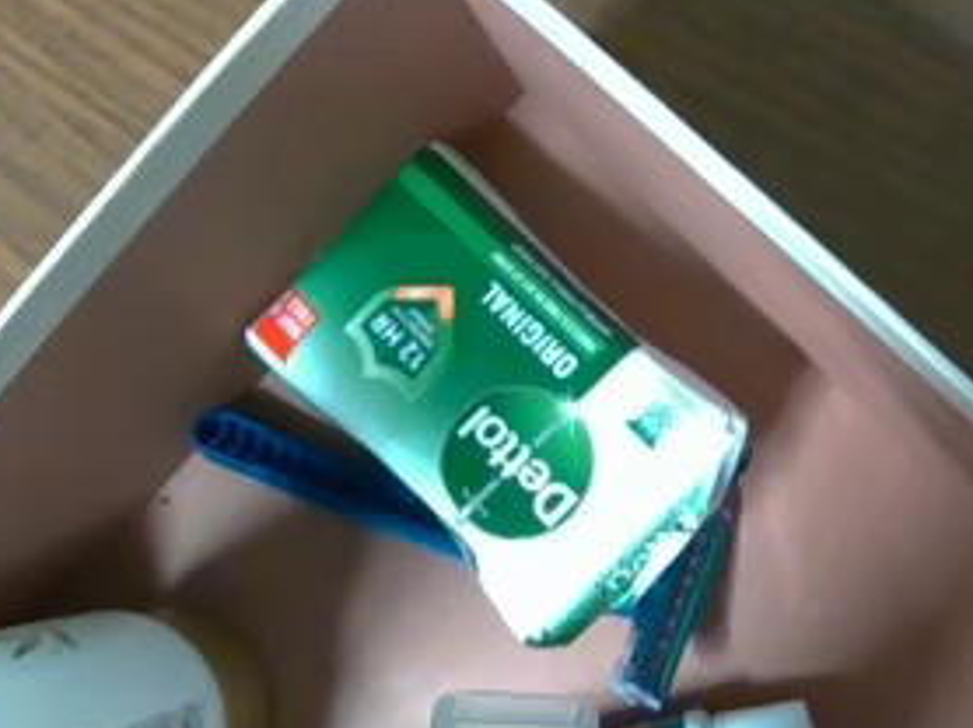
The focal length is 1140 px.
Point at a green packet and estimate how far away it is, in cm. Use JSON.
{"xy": [554, 435], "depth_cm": 20.2}
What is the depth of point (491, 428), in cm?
20.5
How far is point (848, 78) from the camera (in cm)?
22.9
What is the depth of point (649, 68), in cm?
23.9
